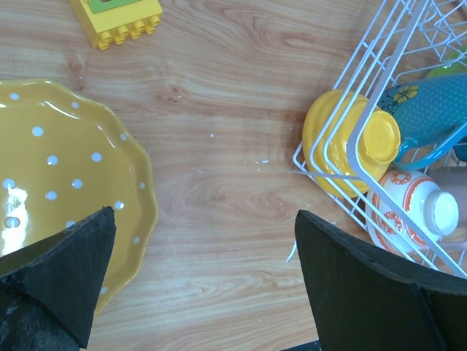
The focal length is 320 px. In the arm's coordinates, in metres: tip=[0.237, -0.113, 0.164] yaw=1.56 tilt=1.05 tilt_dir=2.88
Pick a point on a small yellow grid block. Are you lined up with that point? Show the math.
Small yellow grid block: at (119, 23)
Going straight down, the gripper lands at: (140, 213)
Error right in the image ≈ -0.029 m
Error up in the image ≈ 0.156 m
Image right, in the arm's axes = (cos(yaw), sin(yaw)) = (cos(1.56), sin(1.56)) = (0.011, 1.000)
Image up, in the arm's axes = (-sin(yaw), cos(yaw)) = (-1.000, 0.011)
Move = error right × image right + error up × image up = -0.029 × (0.011, 1.000) + 0.156 × (-1.000, 0.011) = (-0.156, -0.027) m
Goal = tip + move = (0.237, -0.113) + (-0.156, -0.027) = (0.081, -0.140) m
Length of the move = √((-0.156)² + (-0.027)²) = 0.158 m
Lined up (within 0.02 m)? 0.158 ≥ 0.02, so no
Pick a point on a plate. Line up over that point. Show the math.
Plate: at (18, 156)
Going straight down, the gripper lands at: (140, 213)
Error right in the image ≈ -0.096 m
Error up in the image ≈ 0.042 m
Image right, in the arm's axes = (cos(yaw), sin(yaw)) = (cos(1.56), sin(1.56)) = (0.011, 1.000)
Image up, in the arm's axes = (-sin(yaw), cos(yaw)) = (-1.000, 0.011)
Move = error right × image right + error up × image up = -0.096 × (0.011, 1.000) + 0.042 × (-1.000, 0.011) = (-0.043, -0.096) m
Goal = tip + move = (0.237, -0.113) + (-0.043, -0.096) = (0.194, -0.209) m
Length of the move = √((-0.043)² + (-0.096)²) = 0.105 m
Lined up already (within 0.02 m)? 0.105 ≥ 0.02, so no
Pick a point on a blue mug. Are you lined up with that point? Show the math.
Blue mug: at (444, 107)
Going straight down, the gripper lands at: (140, 213)
Error right in the image ≈ 0.299 m
Error up in the image ≈ 0.114 m
Image right, in the arm's axes = (cos(yaw), sin(yaw)) = (cos(1.56), sin(1.56)) = (0.011, 1.000)
Image up, in the arm's axes = (-sin(yaw), cos(yaw)) = (-1.000, 0.011)
Move = error right × image right + error up × image up = 0.299 × (0.011, 1.000) + 0.114 × (-1.000, 0.011) = (-0.111, 0.300) m
Goal = tip + move = (0.237, -0.113) + (-0.111, 0.300) = (0.126, 0.187) m
Length of the move = √((-0.111)² + 0.300²) = 0.320 m
Lined up (within 0.02 m)? 0.320 ≥ 0.02, so no
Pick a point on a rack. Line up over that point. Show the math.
Rack: at (405, 32)
Going straight down, the gripper lands at: (140, 213)
Error right in the image ≈ 0.225 m
Error up in the image ≈ 0.173 m
Image right, in the arm's axes = (cos(yaw), sin(yaw)) = (cos(1.56), sin(1.56)) = (0.011, 1.000)
Image up, in the arm's axes = (-sin(yaw), cos(yaw)) = (-1.000, 0.011)
Move = error right × image right + error up × image up = 0.225 × (0.011, 1.000) + 0.173 × (-1.000, 0.011) = (-0.171, 0.227) m
Goal = tip + move = (0.237, -0.113) + (-0.171, 0.227) = (0.066, 0.114) m
Length of the move = √((-0.171)² + 0.227²) = 0.284 m
Lined up already (within 0.02 m)? 0.284 ≥ 0.02, so no
